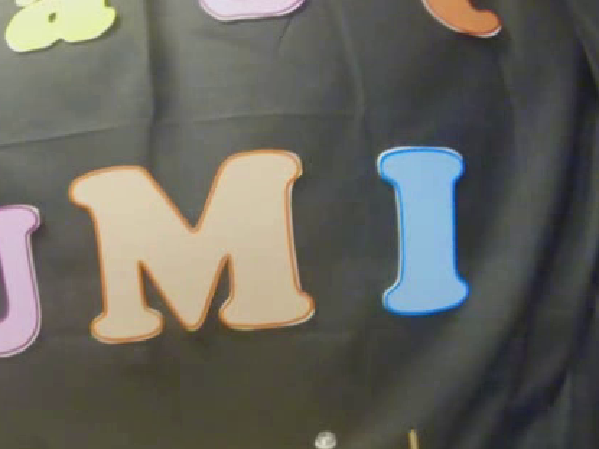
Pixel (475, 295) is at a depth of 31 inches.
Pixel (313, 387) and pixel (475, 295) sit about 14 inches from each other.
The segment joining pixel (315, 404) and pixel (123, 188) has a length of 20 inches.
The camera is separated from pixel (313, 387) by 29 inches.
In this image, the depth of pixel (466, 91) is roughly 33 inches.
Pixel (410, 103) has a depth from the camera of 32 inches.
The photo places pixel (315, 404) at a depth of 29 inches.
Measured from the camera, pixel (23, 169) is 27 inches away.
